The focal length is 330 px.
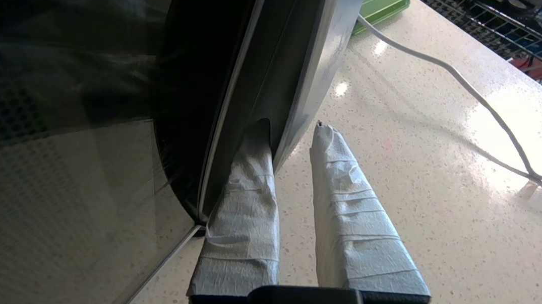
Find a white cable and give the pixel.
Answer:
(478,96)

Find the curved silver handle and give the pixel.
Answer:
(321,59)

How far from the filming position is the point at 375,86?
0.384 meters

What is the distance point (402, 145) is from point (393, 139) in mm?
12

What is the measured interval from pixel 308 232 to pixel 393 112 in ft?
0.610

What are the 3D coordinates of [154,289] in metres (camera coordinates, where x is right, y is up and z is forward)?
(-0.082, -0.096, 0.222)

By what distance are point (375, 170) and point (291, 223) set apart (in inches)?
4.43

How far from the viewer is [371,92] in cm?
37.8

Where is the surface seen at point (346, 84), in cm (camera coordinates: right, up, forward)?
(8.7, 7.8, 37.4)

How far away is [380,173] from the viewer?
330 millimetres

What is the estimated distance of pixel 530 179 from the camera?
1.266 ft

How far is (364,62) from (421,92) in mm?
82

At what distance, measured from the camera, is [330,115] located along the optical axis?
1.150ft

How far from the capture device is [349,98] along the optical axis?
1.201 feet

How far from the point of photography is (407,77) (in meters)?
0.411

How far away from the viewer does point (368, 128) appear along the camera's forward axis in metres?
0.354
